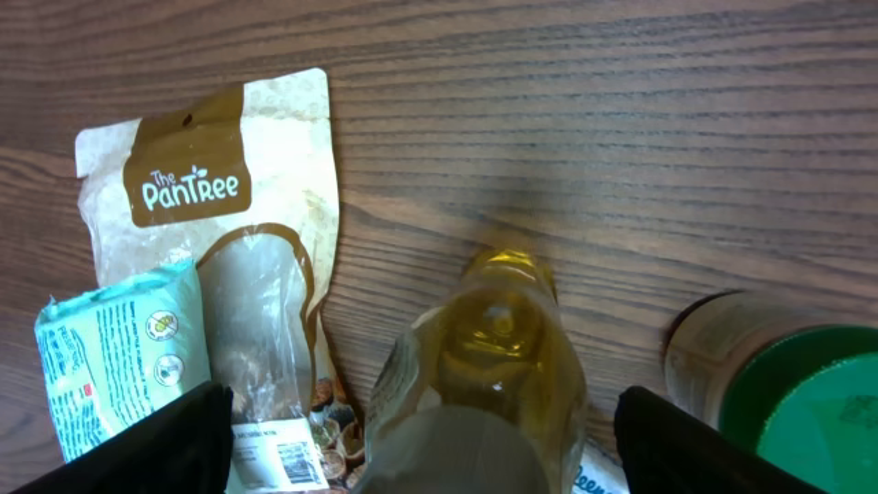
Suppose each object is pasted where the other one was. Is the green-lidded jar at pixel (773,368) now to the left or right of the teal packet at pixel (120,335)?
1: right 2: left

2

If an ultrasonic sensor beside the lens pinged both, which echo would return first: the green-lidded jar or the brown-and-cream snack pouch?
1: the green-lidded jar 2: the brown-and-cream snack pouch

1

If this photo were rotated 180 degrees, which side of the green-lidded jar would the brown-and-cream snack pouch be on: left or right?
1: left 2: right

2

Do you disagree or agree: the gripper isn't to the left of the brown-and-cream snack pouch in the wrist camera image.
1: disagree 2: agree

2

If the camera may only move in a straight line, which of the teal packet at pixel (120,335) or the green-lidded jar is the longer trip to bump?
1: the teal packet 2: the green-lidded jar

1

